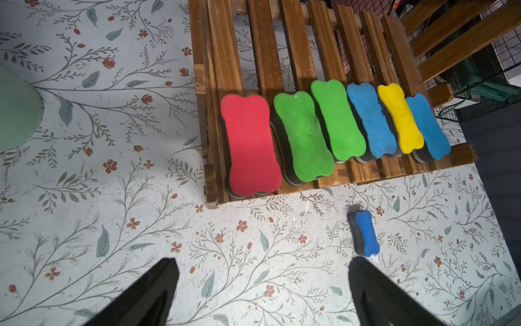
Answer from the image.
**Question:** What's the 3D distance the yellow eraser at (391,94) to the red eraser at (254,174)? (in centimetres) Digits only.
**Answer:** 16.7

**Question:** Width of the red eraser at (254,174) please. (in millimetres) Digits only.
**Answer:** 32

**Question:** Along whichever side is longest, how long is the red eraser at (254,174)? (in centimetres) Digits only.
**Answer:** 6.5

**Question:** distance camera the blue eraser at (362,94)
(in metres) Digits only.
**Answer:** 0.173

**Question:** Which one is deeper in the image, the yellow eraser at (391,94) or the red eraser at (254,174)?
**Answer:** yellow eraser

